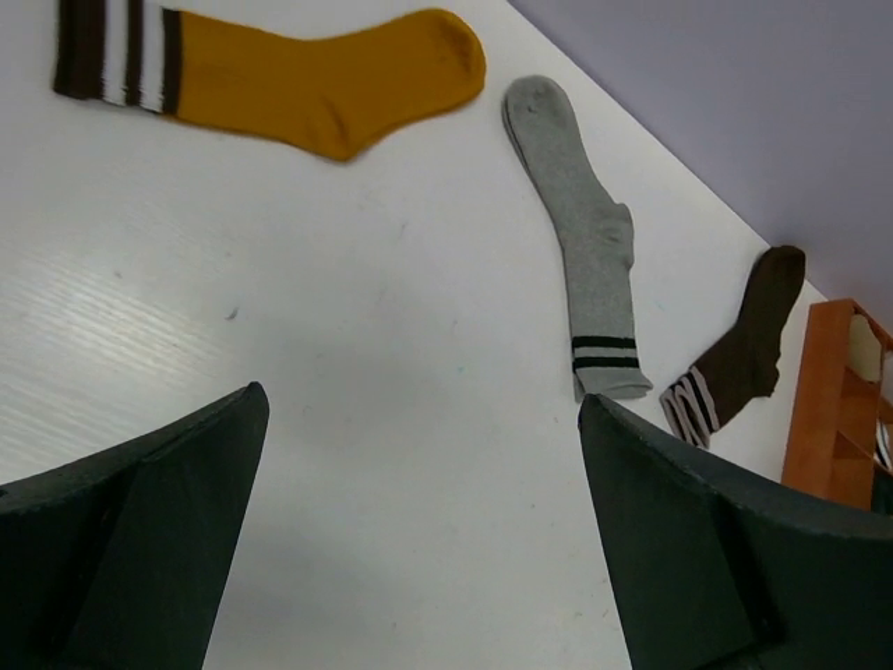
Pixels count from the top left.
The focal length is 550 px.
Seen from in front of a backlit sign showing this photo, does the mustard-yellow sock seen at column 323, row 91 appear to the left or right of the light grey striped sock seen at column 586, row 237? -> left
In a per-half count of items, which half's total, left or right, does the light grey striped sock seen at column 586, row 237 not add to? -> left
